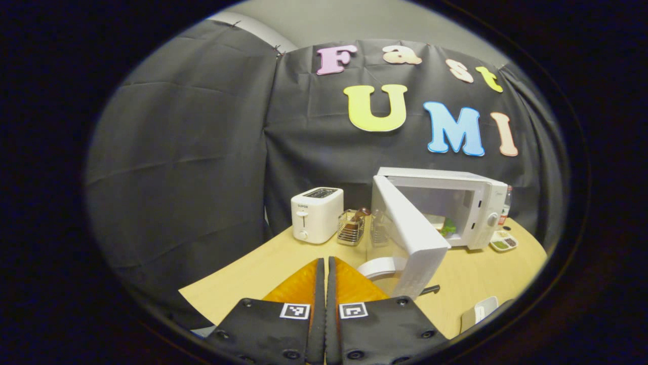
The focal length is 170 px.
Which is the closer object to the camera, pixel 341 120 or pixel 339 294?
pixel 339 294

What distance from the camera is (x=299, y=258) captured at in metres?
0.445

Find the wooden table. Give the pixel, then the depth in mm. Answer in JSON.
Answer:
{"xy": [264, 273], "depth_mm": 358}

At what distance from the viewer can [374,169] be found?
0.778 metres

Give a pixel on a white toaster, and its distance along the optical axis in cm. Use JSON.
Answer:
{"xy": [316, 214], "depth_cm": 50.1}

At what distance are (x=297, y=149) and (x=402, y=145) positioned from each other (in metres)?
0.558

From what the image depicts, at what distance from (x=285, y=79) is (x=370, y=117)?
0.668m

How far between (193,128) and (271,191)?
2.120ft

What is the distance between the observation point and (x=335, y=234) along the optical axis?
599 mm

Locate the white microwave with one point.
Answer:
(481,179)

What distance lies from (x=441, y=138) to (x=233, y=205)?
3.720ft

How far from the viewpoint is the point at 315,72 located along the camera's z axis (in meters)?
0.822

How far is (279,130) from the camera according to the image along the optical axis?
87.9 cm

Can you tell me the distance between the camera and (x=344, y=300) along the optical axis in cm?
7.7

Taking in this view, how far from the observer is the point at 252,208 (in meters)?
0.841

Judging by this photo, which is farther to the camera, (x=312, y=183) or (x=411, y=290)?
(x=312, y=183)

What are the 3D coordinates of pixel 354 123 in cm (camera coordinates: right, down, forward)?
(15.2, -36.2, 76.9)

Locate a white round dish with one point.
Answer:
(382, 265)

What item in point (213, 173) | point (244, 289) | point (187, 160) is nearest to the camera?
point (244, 289)

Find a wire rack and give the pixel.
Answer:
[351,228]

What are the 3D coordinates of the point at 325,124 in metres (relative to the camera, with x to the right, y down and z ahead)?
(0.004, -0.370, 0.811)

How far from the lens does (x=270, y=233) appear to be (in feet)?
3.360
